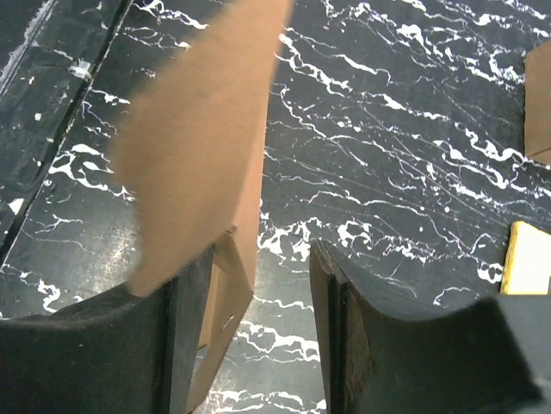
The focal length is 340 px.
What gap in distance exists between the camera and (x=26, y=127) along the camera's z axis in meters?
0.340

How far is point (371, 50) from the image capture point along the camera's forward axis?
1.500 ft

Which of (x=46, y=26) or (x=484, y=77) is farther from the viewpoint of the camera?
(x=484, y=77)

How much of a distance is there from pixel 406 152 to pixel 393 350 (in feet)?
1.349

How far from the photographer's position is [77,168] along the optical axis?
341mm

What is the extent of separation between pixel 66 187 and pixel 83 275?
0.293 ft

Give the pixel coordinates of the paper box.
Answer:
[207,129]

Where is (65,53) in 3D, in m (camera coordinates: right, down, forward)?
(-0.230, -0.170, 0.366)

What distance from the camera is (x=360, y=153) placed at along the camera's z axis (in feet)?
1.371

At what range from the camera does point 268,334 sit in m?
0.347

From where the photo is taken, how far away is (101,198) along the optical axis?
34.0 centimetres

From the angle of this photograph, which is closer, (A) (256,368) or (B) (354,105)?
(A) (256,368)

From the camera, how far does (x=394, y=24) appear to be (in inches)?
18.76

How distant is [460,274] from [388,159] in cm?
16.5

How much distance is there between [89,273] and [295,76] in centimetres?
32.1

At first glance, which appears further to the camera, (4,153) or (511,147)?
(511,147)

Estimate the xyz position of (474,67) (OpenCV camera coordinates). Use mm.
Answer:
(292, -209, 493)

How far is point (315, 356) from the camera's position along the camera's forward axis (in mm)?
353
